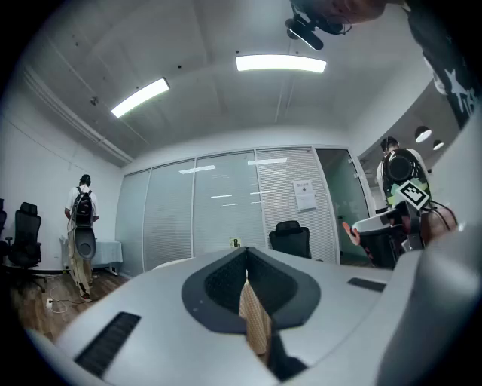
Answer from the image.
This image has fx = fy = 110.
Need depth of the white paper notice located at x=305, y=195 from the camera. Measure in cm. About 163.9 cm.
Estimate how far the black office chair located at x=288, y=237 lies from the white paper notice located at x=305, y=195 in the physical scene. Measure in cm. About 71.3 cm.
